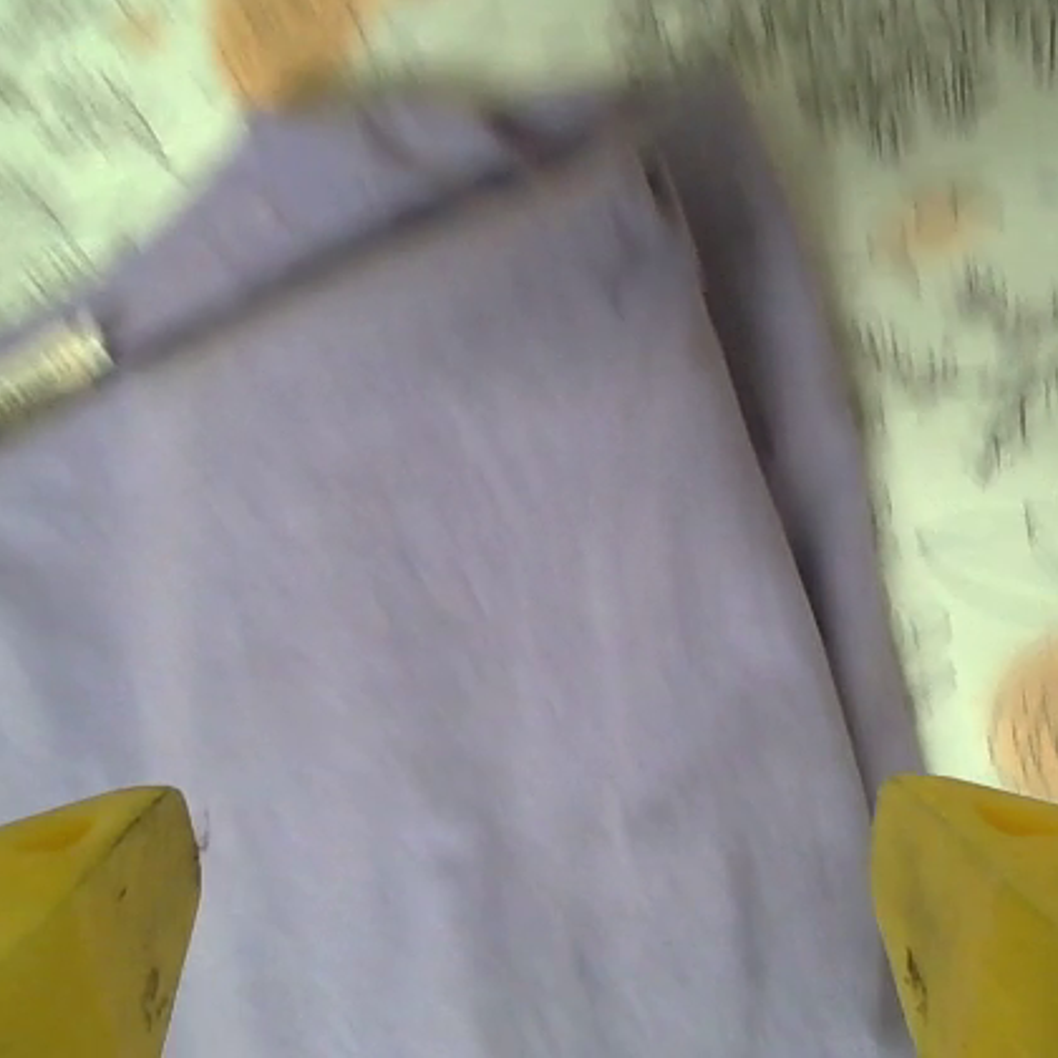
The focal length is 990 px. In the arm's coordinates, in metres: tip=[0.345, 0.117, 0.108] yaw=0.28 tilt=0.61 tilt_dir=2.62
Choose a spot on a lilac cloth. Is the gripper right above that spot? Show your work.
Lilac cloth: at (399, 565)
Spot straight below the gripper: (747, 645)
Error right in the image ≈ -0.066 m
Error up in the image ≈ 0.012 m
Image right, in the arm's axes = (cos(yaw), sin(yaw)) = (cos(0.28), sin(0.28)) = (0.961, 0.276)
Image up, in the arm's axes = (-sin(yaw), cos(yaw)) = (-0.276, 0.961)
Move = error right * image right + error up * image up = -0.066 * (0.961, 0.276) + 0.012 * (-0.276, 0.961) = (-0.067, -0.007) m
New position = tip + move = (0.345, 0.117) + (-0.067, -0.007) = (0.278, 0.110) m
Distance to move = sqrt((-0.067)^2 + (-0.007)^2) = 0.067 m
Lined up (within 0.02 m)? 0.067 >= 0.02, so no
